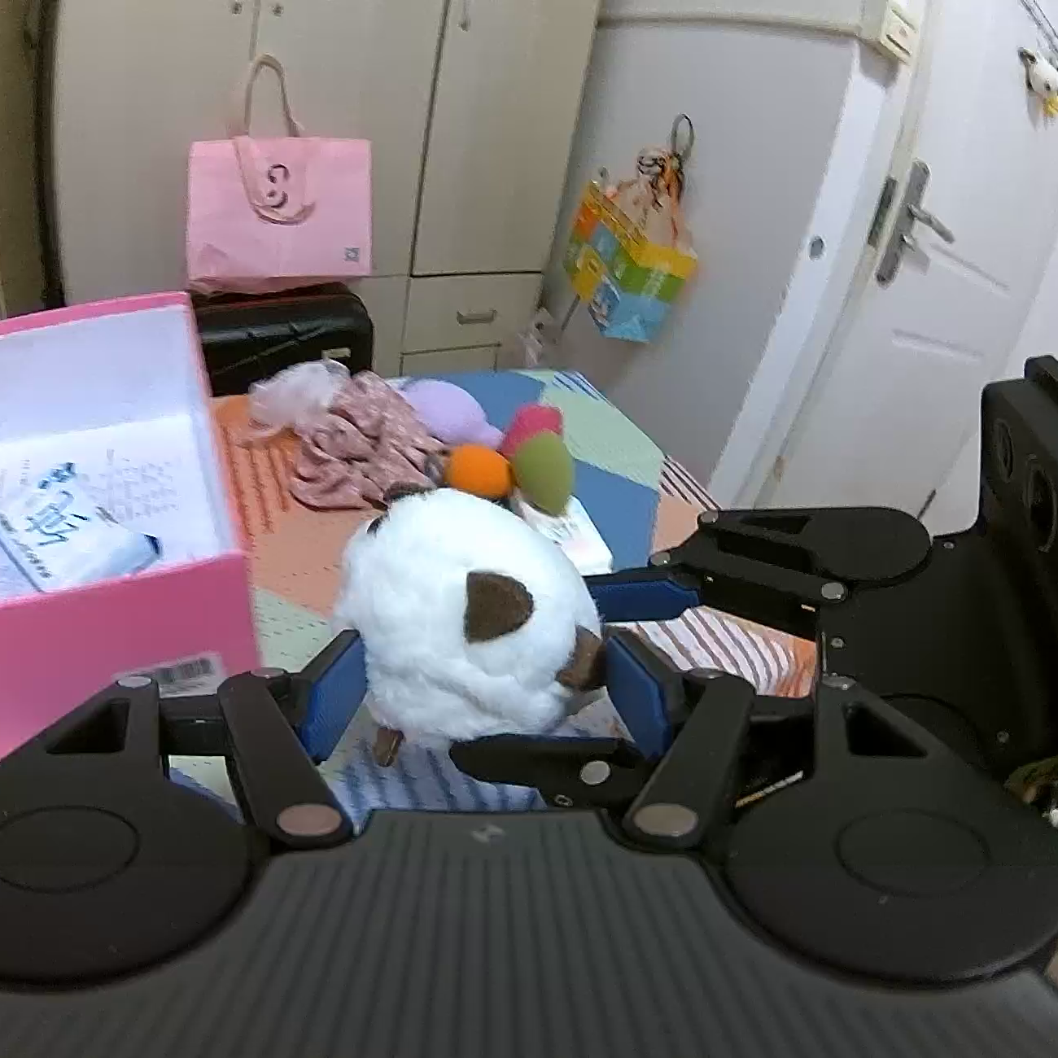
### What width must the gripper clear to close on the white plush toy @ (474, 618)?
6.3 cm.

